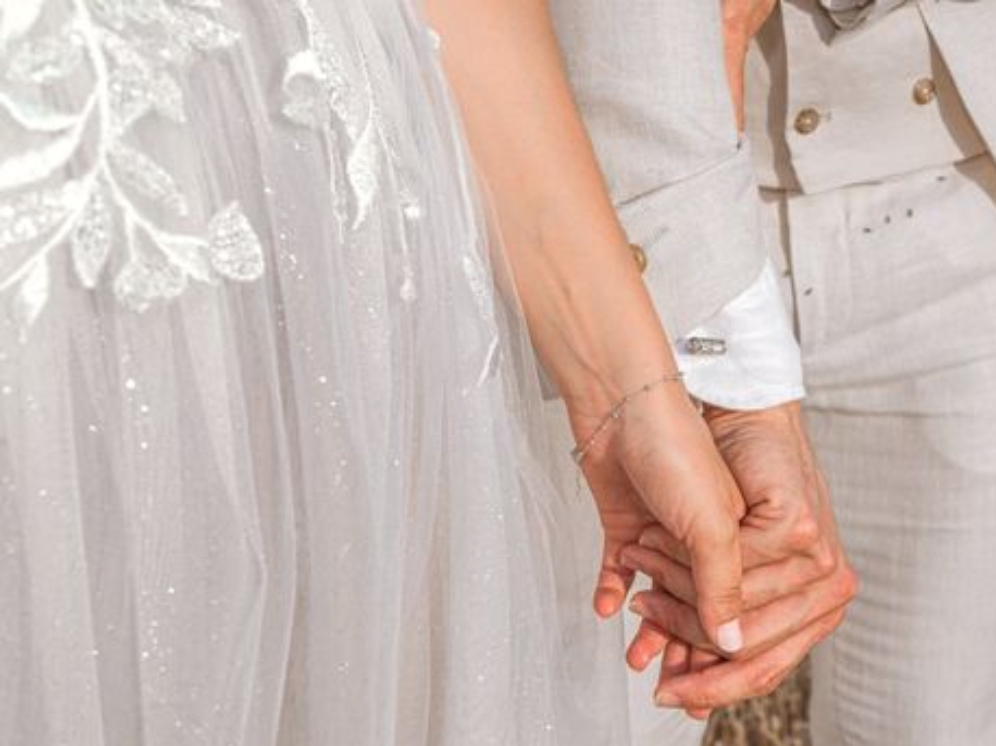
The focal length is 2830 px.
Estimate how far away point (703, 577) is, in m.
1.198
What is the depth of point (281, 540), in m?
1.088
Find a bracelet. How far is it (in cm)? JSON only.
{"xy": [618, 414], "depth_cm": 120.7}
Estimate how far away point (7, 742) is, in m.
1.028
